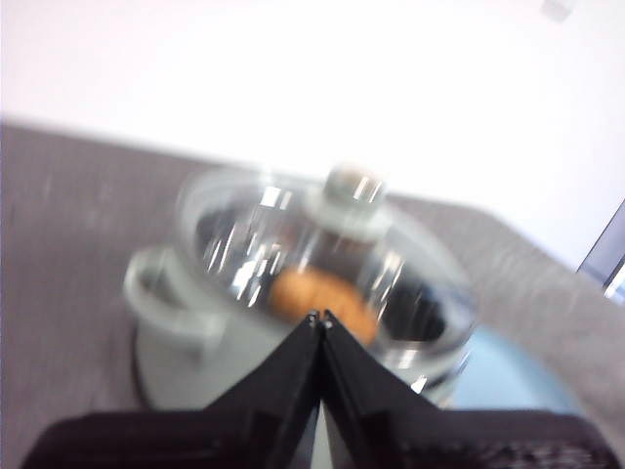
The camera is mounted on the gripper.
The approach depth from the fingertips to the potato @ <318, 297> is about 19.7 cm.
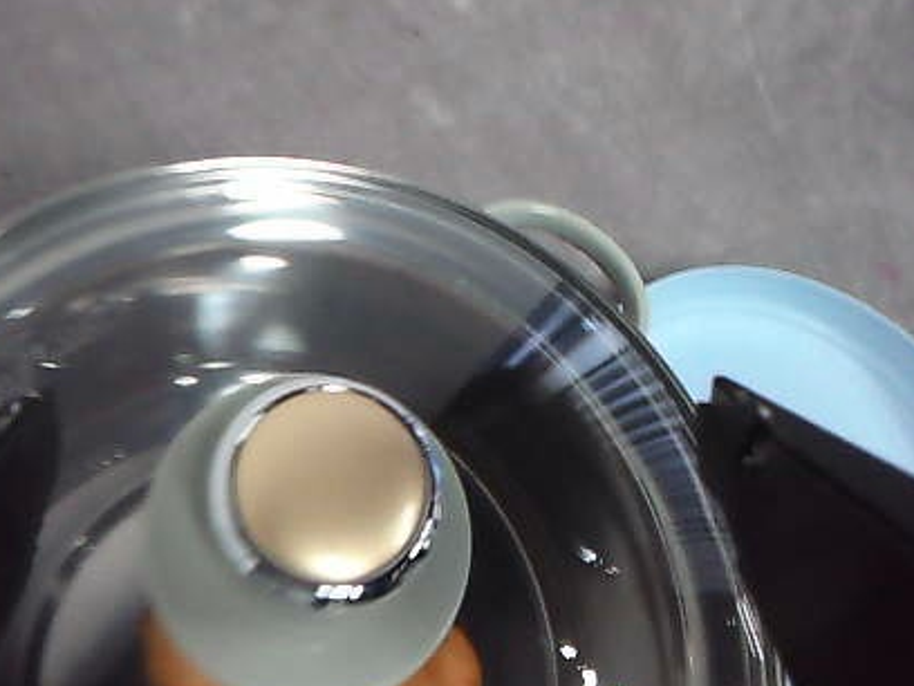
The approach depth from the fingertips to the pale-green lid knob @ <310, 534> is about 4.6 cm.
